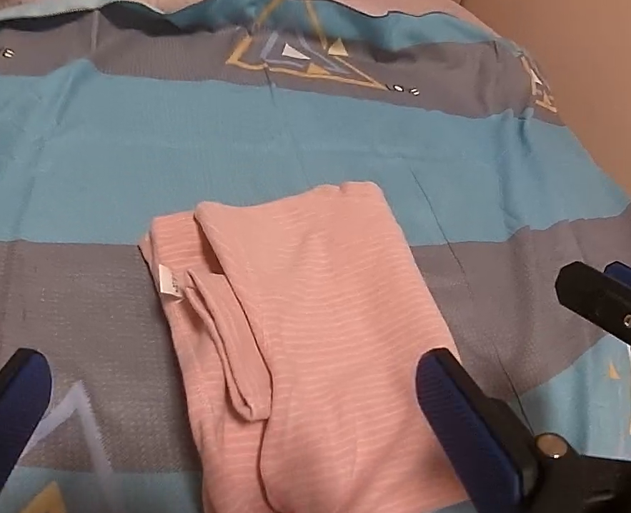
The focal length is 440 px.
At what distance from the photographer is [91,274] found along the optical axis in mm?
272

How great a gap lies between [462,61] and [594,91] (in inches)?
30.04

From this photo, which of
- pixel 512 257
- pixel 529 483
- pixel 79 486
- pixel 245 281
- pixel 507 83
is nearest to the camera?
pixel 529 483

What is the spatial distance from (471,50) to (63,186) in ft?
2.341

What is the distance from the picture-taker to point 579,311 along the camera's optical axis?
152mm

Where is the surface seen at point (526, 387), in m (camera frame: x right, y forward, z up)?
(0.182, 0.330, -0.111)

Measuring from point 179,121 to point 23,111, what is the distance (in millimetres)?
161

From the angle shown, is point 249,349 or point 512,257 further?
point 512,257

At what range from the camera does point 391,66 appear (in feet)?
2.192

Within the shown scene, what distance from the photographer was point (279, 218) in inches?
12.81

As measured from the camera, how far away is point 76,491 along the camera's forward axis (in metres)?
0.182

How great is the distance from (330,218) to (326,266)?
0.152ft

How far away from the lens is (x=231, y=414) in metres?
0.215

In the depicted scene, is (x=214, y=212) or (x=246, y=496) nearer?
(x=246, y=496)

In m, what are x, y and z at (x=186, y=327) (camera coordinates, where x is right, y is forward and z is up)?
(-0.074, 0.245, -0.042)

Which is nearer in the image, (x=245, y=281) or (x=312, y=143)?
(x=245, y=281)

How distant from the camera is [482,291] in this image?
0.394 meters

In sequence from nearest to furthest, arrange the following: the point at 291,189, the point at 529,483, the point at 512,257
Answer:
1. the point at 529,483
2. the point at 291,189
3. the point at 512,257

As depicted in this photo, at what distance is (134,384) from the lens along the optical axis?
0.236m

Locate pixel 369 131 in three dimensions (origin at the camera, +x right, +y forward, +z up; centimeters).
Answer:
(6.8, 51.4, 14.9)

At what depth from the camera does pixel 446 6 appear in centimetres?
91.5

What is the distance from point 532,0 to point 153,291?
5.240 feet

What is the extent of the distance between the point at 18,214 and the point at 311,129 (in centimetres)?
31.9
